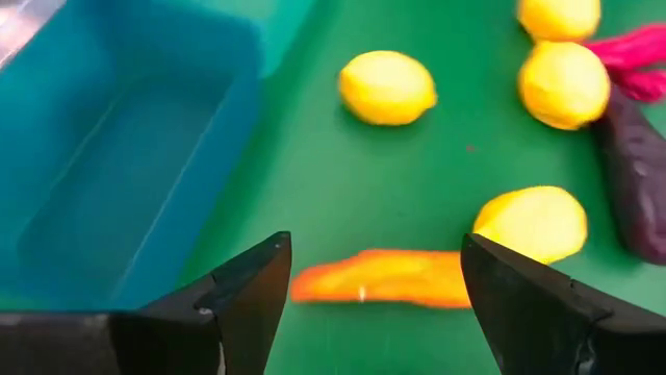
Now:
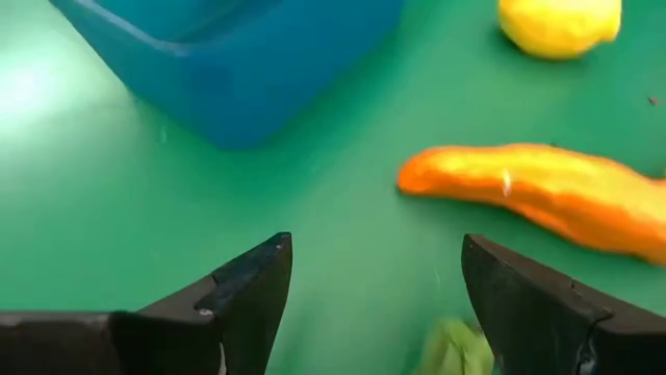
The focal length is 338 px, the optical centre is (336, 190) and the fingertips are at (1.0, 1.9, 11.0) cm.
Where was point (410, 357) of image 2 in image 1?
out of view
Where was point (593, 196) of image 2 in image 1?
[419, 289]
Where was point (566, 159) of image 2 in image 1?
[398, 260]
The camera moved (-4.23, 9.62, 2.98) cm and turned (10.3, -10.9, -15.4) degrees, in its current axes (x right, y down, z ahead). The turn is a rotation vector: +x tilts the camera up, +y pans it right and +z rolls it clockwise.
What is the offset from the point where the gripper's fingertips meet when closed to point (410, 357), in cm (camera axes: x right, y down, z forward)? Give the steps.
Same point in image 1: out of view, so can't triangulate
Depth ~ 12.9 cm
Right of the camera = (x - centre x) * depth / focal length = (410 - 336) * 12.9 / 338 = 2.8 cm
Down from the camera = (y - centre y) * depth / focal length = (357 - 190) * 12.9 / 338 = 6.4 cm
Offset = (right, down, depth) - fingertips = (2.8, 6.4, 12.9) - (1.0, 1.9, 11.0) = (1.8, 4.5, 1.9) cm
Between the fingers? no
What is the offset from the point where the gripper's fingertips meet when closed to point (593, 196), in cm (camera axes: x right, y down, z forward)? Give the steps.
Same point in image 1: (419, 289)
Lens distortion: small
With the camera's turn undone = (419, 289) rotated by (-10.3, 10.9, 15.4) degrees = (457, 399)
Disparity in y = 399 - 196 = 203 px
Pixels from centre = 399 - 190 = 209 px
Depth = (focal length * move down - pixels from centre * move ahead) / disparity = (338 * 9.62 - 209 * 2.98) / 203 = (3251.56 - 622.82) / 203 = 2628.74 / 203 = 12.9 cm
Right of the camera = (x - centre x) * depth / focal length = (593 - 336) * 12.9 / 338 = 9.8 cm
Down from the camera = (y - centre y) * depth / focal length = (196 - 190) * 12.9 / 338 = 0.2 cm
Offset = (right, down, depth) - fingertips = (9.8, 0.2, 12.9) - (1.0, 1.9, 11.0) = (8.8, -1.7, 1.9) cm
Between the fingers? no
